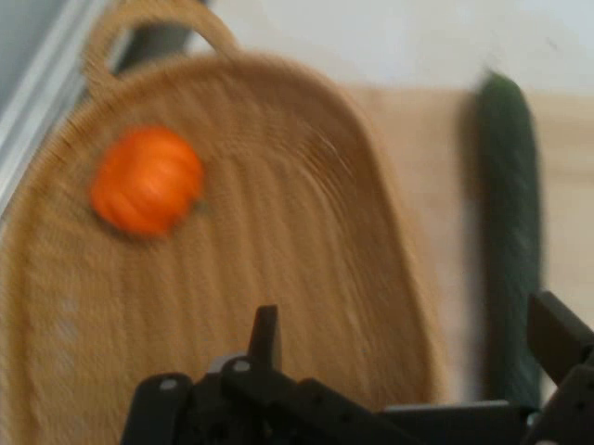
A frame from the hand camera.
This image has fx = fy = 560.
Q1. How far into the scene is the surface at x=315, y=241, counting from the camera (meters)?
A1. 0.396 meters

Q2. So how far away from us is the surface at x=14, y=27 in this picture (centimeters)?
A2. 47.0 centimeters

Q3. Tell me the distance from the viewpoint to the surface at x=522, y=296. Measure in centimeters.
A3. 33.2 centimeters

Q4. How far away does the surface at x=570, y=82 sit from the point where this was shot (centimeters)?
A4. 41.4 centimeters

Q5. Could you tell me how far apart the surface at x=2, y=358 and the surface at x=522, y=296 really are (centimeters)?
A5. 32.3 centimeters

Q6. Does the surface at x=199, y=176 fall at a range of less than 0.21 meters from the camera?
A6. no

